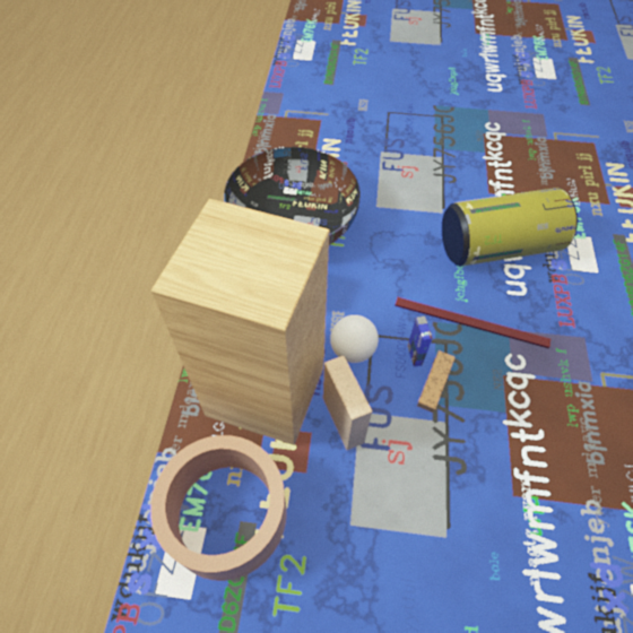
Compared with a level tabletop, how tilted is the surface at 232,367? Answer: ~90°.
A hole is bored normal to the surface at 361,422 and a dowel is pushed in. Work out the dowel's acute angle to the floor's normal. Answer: ~89°.
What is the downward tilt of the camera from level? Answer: ~57°.
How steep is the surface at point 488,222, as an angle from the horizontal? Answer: ~25°.
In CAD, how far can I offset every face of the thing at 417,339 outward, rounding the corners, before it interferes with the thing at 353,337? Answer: ~3 centimeters.
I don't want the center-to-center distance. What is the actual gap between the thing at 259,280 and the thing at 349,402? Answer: ~1 centimeter.
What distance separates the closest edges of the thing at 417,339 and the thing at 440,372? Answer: ~1 centimeter.
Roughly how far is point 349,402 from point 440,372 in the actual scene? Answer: ~12 centimeters.
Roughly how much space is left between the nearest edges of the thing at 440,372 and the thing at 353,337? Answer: ~5 centimeters.
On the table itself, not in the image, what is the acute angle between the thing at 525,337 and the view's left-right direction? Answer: ~19°.
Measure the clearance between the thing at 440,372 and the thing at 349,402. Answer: ~6 centimeters.
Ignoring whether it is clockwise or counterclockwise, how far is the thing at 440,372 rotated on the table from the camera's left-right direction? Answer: ~65°.
